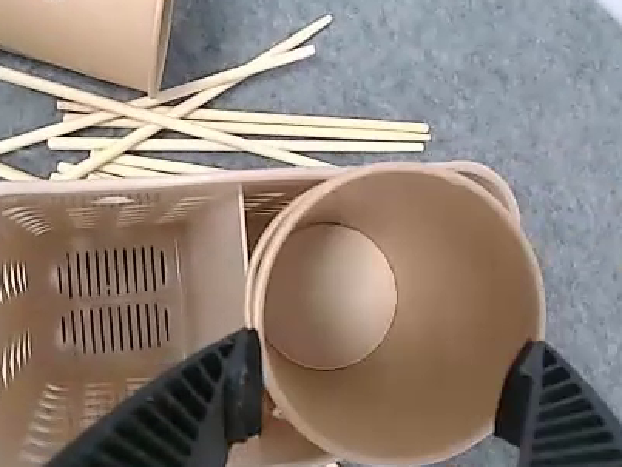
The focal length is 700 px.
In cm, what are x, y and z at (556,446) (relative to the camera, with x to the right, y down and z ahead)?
(3.4, 3.0, 10.0)

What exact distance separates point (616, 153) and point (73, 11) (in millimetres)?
335

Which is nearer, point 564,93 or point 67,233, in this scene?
point 67,233

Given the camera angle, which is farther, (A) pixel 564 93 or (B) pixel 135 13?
(A) pixel 564 93

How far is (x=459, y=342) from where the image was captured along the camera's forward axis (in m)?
0.208

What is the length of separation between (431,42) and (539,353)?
0.323 m

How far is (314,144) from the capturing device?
373 millimetres

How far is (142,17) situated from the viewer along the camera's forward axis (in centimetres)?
28.6

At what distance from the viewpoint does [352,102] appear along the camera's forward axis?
389mm

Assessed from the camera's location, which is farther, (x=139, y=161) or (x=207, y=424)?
(x=139, y=161)

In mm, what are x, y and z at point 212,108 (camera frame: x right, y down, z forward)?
(-51, -65, 362)

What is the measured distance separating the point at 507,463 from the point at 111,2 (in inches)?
11.85

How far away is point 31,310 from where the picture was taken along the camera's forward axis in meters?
0.290

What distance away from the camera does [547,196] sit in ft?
1.386

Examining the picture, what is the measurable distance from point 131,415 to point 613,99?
17.00 inches

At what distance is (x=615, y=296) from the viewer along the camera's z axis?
42.7 cm

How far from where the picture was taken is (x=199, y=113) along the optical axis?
357mm

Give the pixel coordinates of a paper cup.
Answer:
(423,389)
